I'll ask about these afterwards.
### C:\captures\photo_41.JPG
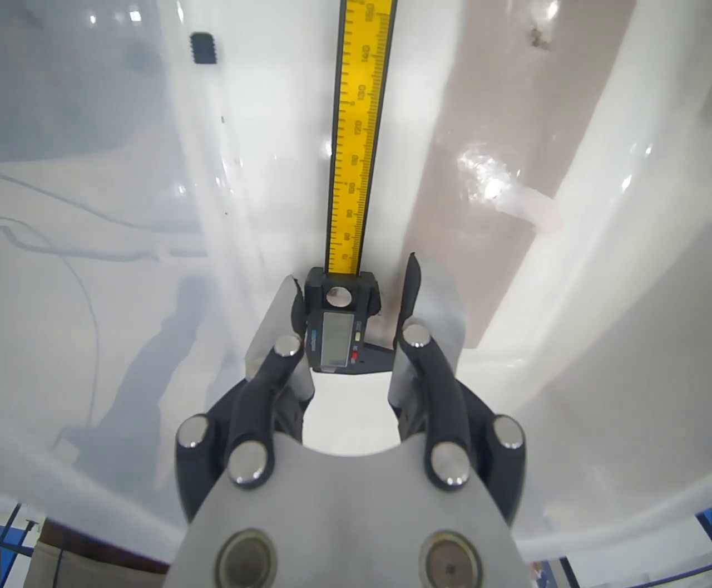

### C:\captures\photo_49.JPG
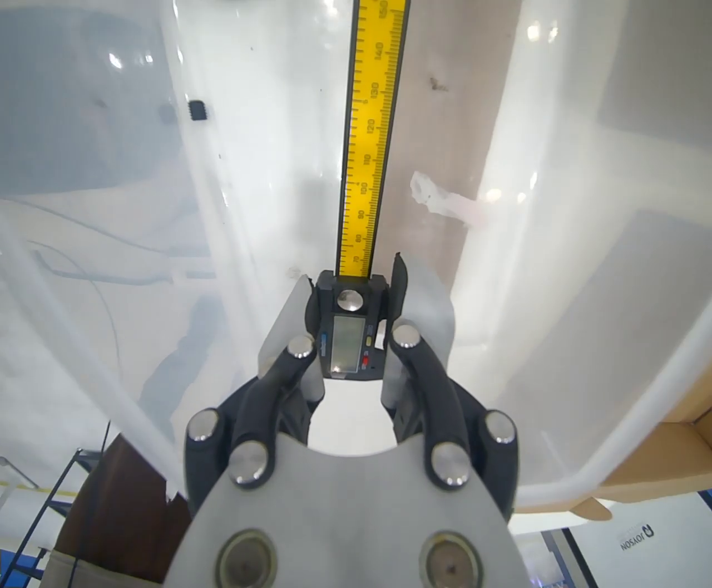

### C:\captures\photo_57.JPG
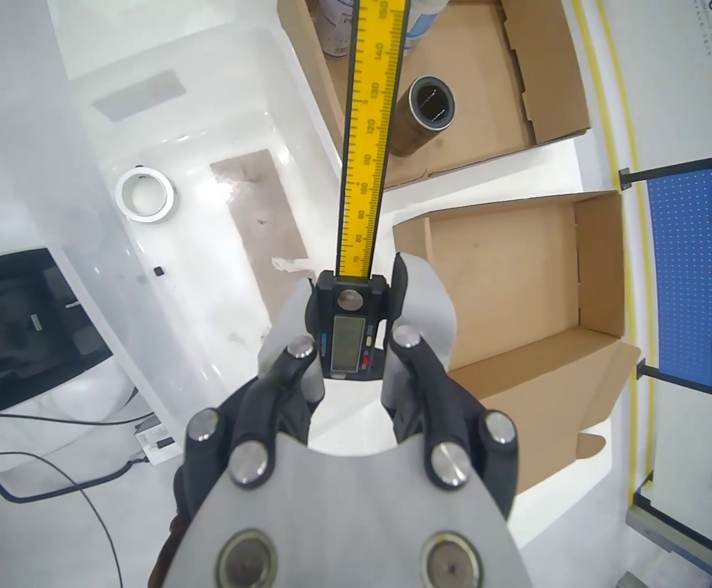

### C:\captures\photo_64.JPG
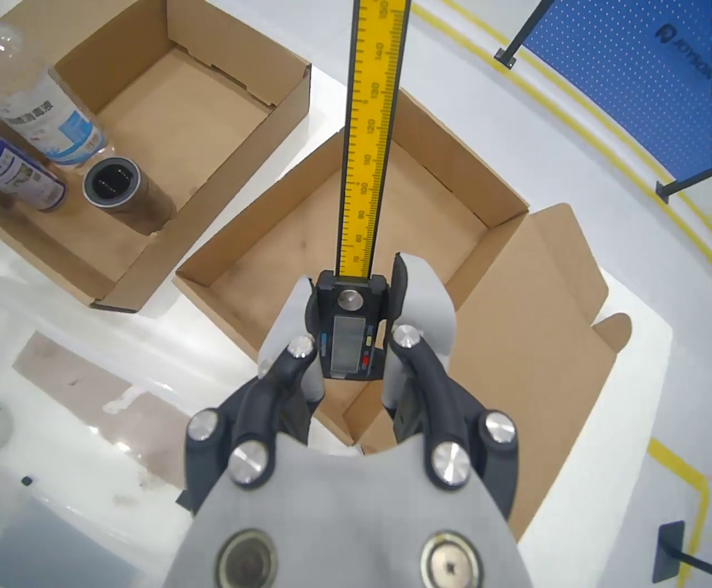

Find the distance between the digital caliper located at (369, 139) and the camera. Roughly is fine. about 88 mm
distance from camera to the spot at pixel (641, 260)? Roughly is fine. about 1515 mm
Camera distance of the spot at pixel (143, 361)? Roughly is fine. about 258 mm
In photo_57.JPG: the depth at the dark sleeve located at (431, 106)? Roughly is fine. about 250 mm
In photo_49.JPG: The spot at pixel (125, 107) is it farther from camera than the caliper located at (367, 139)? yep
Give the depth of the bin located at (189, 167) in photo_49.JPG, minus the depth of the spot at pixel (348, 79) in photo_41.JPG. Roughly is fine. 53 mm
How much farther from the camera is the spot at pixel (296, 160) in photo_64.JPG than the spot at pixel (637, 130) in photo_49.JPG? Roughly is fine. 207 mm
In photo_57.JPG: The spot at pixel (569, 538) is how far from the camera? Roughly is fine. about 1807 mm
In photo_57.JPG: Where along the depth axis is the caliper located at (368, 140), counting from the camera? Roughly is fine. about 88 mm
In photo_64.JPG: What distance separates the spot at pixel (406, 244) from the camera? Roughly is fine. about 335 mm
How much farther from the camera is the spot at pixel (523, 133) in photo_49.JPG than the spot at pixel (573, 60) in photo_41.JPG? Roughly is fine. 45 mm
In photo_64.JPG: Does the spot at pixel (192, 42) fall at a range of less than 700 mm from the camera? yep
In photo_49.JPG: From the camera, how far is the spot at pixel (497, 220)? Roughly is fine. about 149 mm
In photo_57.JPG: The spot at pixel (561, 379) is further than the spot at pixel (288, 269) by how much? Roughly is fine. about 56 mm
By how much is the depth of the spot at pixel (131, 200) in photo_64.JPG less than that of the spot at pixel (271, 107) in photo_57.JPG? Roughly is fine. 41 mm
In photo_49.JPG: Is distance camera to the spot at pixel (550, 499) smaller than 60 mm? nope
